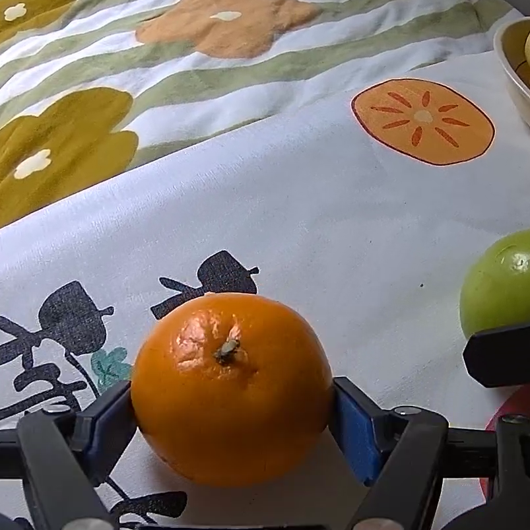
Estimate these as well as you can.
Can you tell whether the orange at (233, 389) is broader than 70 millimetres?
nope
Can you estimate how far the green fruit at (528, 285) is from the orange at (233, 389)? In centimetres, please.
I'd say 10.0 centimetres.
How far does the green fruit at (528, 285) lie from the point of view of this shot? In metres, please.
Depth: 0.139 metres.
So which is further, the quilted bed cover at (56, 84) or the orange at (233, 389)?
The quilted bed cover is the more distant one.
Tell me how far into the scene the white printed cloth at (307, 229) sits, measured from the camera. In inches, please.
The white printed cloth at (307, 229) sits about 8.6 inches away.
